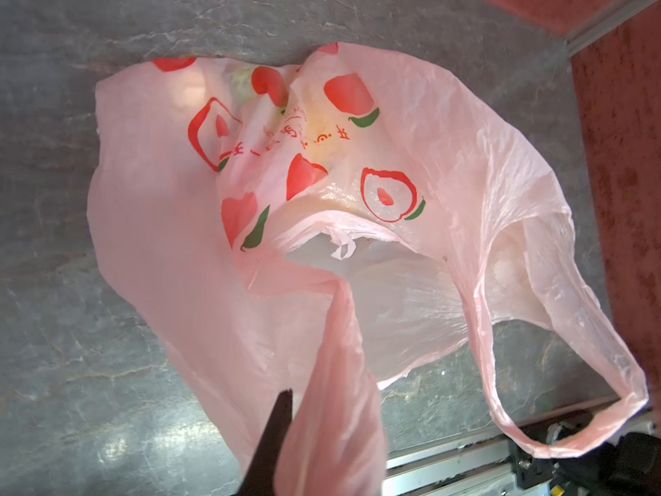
[request] Is the surface at x=345, y=72 nearer the camera than the surface at x=225, y=176 is? Return a boolean.
[reply] false
[request] Estimate the camera's range to the surface at x=516, y=203. [centimetres] Roughly is fine.
[reply] ~20 centimetres
[request] What's the length of the vector from the surface at x=225, y=176 to the surface at x=100, y=59 (centimetres)? Roughly is fine.
[reply] ~22 centimetres
[request] Give me the depth of the surface at x=100, y=59. [centimetres] Roughly is fine.
[reply] ~27 centimetres
[request] How far apart, point to point, are the surface at x=620, y=452 and the surface at x=516, y=203 (centimetres)? Roughly is fine.
[reply] ~38 centimetres
[request] Of the surface at x=620, y=452 and the surface at x=436, y=90, which one is farther from the camera?
[reply] the surface at x=620, y=452
